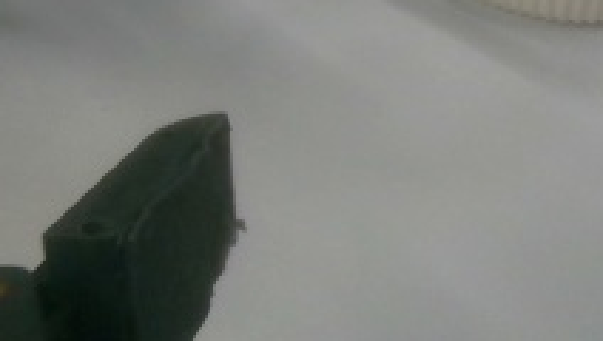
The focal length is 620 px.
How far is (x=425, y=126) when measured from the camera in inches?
9.68

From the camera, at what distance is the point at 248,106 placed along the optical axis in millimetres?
267

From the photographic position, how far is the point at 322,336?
187 millimetres

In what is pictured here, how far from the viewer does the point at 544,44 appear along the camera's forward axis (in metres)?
0.276

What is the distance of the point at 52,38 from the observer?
32.1 cm

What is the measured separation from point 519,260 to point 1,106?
224 mm

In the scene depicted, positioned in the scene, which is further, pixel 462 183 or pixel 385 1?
pixel 385 1

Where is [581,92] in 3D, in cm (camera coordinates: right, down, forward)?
(12.0, -3.3, 25.0)

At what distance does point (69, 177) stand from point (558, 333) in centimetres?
18.2

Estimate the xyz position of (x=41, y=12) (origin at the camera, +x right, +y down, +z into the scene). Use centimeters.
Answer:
(-13.4, -8.4, 34.1)

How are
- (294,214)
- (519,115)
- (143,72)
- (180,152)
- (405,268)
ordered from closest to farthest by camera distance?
(180,152)
(405,268)
(294,214)
(519,115)
(143,72)

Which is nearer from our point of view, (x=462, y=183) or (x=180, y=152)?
(x=180, y=152)

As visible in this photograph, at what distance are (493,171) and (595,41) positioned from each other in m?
0.104

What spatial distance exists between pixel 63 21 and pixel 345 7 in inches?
5.68

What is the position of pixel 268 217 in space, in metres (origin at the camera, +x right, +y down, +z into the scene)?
(-0.010, 0.016, 0.223)

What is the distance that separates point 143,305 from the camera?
0.068 metres

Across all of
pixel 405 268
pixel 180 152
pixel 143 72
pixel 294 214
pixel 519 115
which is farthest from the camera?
pixel 143 72

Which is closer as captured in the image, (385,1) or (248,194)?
(248,194)

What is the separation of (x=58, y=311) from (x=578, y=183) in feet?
0.634

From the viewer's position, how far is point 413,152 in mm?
236

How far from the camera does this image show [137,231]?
6.7 centimetres

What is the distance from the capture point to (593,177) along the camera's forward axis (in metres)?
0.215
